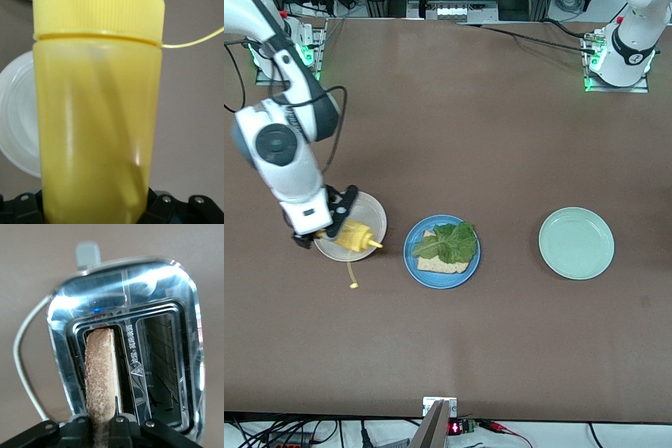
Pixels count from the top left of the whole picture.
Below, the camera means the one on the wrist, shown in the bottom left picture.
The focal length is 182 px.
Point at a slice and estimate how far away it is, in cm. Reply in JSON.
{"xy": [102, 369], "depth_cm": 13.5}
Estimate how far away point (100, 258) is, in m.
0.323
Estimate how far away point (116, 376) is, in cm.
14.3
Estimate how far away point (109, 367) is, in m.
0.136
